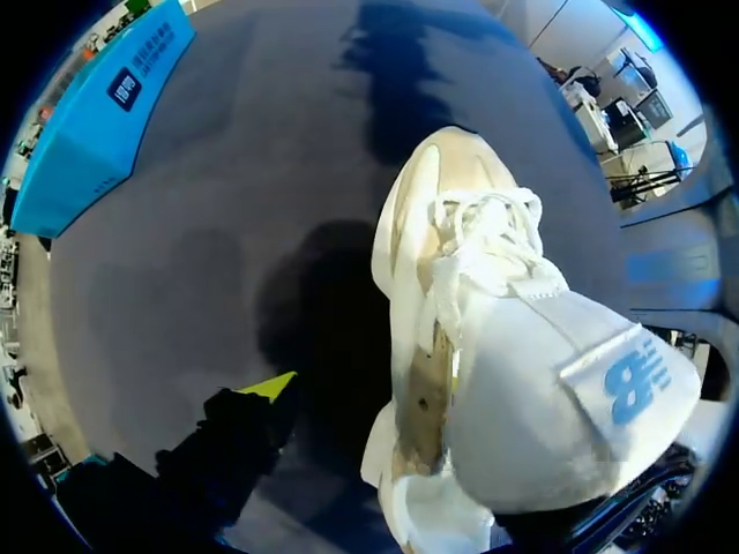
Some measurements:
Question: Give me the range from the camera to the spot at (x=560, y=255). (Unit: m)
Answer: 0.191 metres

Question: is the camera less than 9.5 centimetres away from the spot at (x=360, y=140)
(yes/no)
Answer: no

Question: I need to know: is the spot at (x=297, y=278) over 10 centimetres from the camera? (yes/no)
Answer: yes

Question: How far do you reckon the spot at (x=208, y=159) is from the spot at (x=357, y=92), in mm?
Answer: 155 millimetres

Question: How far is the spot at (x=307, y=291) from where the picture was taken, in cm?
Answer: 17.2 centimetres

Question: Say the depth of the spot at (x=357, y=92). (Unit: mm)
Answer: 184 millimetres

